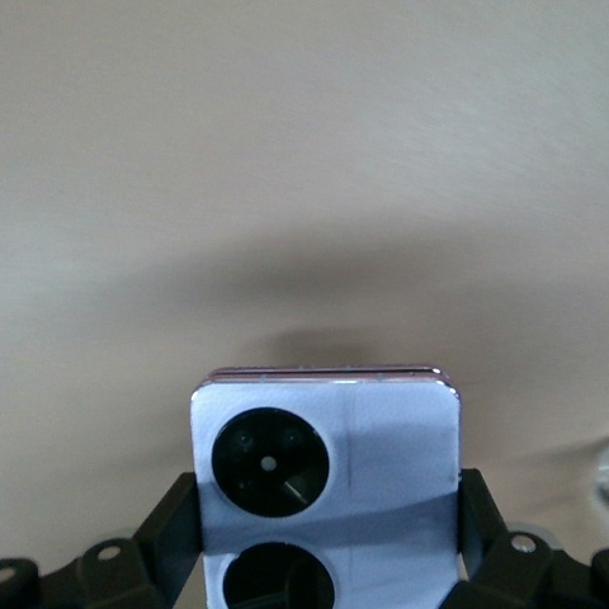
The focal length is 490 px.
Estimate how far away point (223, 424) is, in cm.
12.7
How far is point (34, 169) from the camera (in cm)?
22.4
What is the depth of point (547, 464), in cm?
23.3
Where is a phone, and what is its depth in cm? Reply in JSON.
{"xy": [327, 466], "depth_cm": 12.7}
